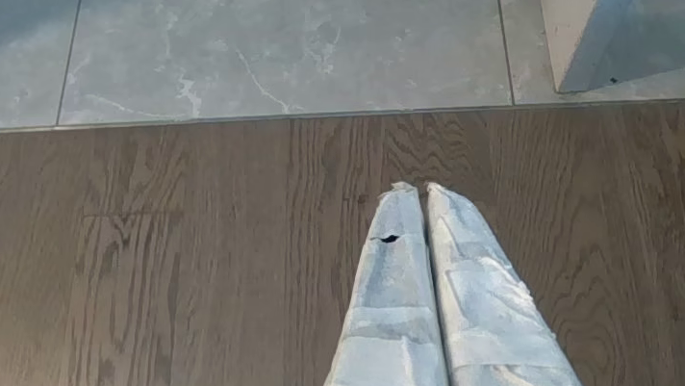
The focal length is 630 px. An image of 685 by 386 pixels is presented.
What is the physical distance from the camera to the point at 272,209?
2.625 ft

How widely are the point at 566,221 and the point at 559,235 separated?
0.068 ft

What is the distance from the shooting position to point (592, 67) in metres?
0.790

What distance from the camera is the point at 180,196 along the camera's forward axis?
81.6 centimetres

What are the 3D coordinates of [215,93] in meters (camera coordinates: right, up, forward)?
(-0.174, 0.135, 0.884)

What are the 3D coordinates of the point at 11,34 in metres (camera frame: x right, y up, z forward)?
(-0.484, 0.230, 0.951)

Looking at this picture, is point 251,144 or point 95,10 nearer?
point 251,144

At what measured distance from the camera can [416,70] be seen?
0.880 m

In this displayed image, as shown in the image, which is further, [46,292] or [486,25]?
[486,25]

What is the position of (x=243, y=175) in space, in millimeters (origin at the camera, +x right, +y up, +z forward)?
(-127, 21, 824)

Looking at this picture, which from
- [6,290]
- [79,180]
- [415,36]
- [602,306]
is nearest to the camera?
[602,306]

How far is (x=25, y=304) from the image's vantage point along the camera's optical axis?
764mm

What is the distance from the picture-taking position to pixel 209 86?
89.0 cm

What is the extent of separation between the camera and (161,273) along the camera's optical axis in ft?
2.528

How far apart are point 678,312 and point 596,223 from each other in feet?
0.457

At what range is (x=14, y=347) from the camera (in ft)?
2.434

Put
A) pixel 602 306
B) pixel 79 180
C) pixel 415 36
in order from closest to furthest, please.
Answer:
1. pixel 602 306
2. pixel 79 180
3. pixel 415 36

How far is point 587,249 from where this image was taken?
750mm

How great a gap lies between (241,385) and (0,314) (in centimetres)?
31.1

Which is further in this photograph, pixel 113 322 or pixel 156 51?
pixel 156 51

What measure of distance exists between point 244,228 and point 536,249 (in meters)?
0.361

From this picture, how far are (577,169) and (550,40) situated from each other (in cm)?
19.4

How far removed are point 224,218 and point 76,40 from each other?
0.374m
